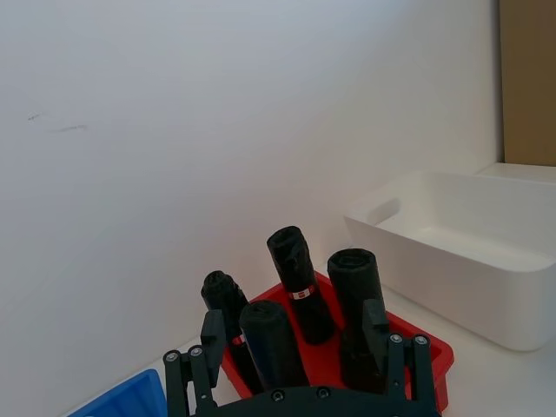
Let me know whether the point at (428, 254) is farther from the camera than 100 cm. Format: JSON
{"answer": false}
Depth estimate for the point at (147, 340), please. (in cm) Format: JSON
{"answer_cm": 50.0}
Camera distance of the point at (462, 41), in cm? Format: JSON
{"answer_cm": 72.3}
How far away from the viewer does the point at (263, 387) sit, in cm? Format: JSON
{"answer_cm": 29.8}
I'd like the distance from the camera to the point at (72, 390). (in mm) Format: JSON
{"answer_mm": 461}
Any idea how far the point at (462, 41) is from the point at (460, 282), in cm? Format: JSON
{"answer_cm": 58.9}
